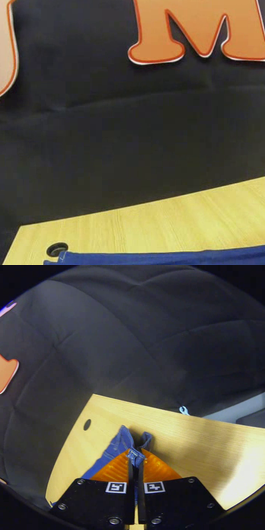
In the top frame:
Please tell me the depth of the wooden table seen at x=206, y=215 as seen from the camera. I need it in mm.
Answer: The depth is 532 mm.
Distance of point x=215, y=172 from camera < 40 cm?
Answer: Nope
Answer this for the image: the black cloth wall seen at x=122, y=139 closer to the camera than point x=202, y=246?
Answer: Nope
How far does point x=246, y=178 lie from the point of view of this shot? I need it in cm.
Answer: About 64.8 cm from the camera.
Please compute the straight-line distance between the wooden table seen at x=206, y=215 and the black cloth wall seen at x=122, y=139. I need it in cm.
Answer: ~28.6 cm
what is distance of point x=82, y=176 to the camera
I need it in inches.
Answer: 22.9 in, roughly.
